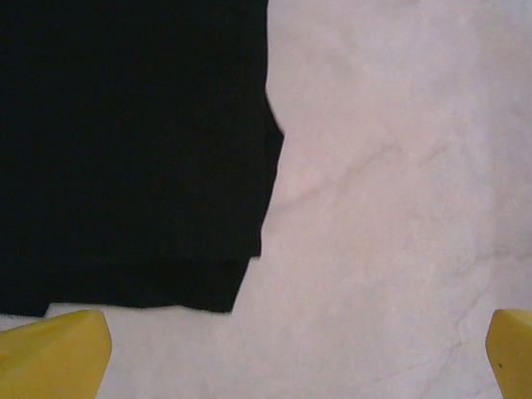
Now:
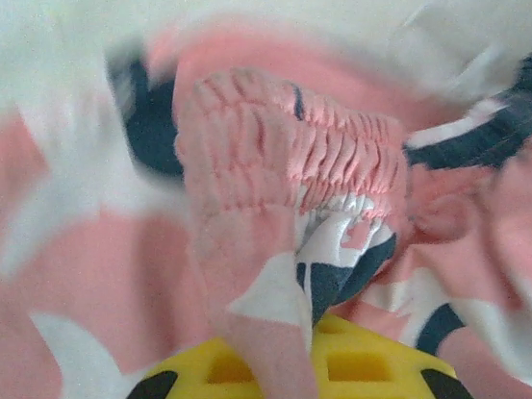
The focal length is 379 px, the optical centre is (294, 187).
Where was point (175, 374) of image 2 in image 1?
on the gripper
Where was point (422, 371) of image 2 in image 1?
on the gripper
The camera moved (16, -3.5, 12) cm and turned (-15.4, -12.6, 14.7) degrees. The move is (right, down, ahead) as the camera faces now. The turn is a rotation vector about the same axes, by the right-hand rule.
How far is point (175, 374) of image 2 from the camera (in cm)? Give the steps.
Same point in image 1: it moves with the camera, so can't triangulate
Estimated depth: about 6.2 cm
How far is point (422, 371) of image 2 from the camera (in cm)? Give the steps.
Same point in image 1: it moves with the camera, so can't triangulate
Estimated depth: about 6.2 cm
